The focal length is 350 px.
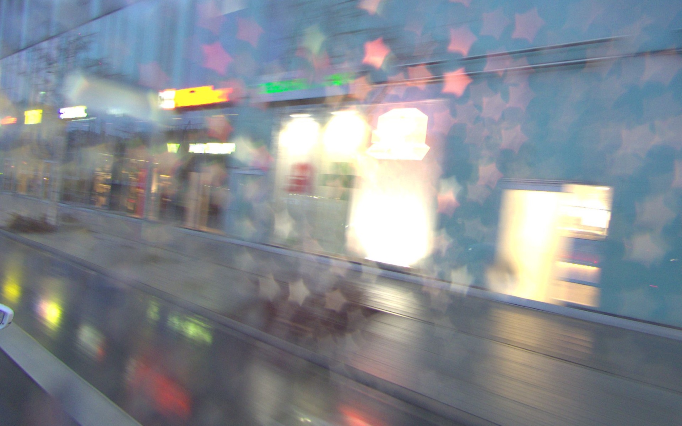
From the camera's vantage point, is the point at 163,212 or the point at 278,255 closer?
the point at 278,255

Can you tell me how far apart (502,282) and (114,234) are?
11.0 metres

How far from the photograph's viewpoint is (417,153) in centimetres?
826

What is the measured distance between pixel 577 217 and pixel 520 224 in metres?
0.94

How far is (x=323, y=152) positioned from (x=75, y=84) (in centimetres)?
942

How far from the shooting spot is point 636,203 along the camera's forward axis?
604 centimetres

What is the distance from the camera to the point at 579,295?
21.2ft

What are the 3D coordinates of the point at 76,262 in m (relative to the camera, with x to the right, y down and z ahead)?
(-5.15, 0.75, 6.80)

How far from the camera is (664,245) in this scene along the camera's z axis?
19.2ft

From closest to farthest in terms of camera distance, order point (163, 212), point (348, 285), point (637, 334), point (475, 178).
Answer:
point (637, 334) → point (475, 178) → point (348, 285) → point (163, 212)

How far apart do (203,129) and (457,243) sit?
373 inches

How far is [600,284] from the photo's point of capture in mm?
6256

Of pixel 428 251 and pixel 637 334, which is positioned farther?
pixel 428 251

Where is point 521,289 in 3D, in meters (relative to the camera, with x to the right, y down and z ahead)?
(3.52, 1.28, 6.91)

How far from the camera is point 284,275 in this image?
7.37 meters

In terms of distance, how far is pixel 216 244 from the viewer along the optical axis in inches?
428

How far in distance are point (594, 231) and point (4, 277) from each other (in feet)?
69.6

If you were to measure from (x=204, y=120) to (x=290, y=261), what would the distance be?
21.0ft

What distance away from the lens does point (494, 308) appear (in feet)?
23.1

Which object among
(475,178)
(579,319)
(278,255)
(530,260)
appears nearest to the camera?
(579,319)

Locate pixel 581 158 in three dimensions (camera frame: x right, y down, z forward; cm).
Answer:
(441, -113, 647)

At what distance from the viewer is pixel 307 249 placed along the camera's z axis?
9959mm
